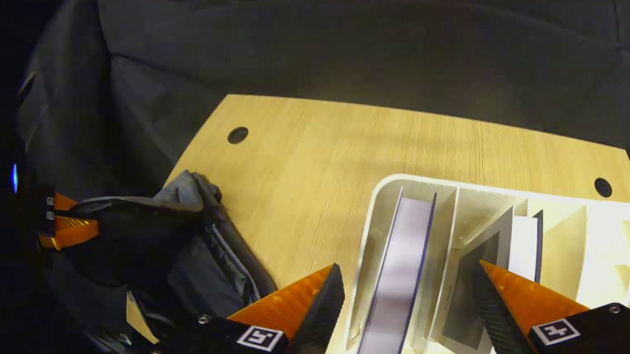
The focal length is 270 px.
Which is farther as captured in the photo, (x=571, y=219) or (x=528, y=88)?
(x=528, y=88)

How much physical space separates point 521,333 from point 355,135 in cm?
51.2

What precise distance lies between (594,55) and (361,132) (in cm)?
48.8

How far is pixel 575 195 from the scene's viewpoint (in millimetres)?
332

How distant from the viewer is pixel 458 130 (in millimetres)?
488

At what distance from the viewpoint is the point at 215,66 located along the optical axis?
594 mm

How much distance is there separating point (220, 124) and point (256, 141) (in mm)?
165

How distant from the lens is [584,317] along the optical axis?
0.043m

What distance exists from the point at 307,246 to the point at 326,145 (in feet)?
0.768

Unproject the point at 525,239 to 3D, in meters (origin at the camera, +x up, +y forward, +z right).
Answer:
(-0.059, 0.148, 0.154)

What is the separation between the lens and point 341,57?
17.66 inches

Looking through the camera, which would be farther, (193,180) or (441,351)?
(193,180)

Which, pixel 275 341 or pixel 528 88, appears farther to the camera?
pixel 528 88

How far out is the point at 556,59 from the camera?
0.793 feet

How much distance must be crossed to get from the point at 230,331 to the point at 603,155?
2.492 ft

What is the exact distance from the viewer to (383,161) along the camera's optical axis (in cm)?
48.6

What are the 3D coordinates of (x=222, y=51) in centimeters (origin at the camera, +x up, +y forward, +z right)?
(31.1, 52.7, -23.8)

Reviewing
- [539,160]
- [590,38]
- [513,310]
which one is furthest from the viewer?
[539,160]

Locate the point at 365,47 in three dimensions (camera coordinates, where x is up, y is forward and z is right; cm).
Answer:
(25.3, 40.1, 7.4)

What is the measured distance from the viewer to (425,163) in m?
0.462

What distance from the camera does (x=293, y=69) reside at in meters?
0.531

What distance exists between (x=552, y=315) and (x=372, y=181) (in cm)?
41.4

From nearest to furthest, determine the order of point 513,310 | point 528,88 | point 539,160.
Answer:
point 513,310 < point 528,88 < point 539,160
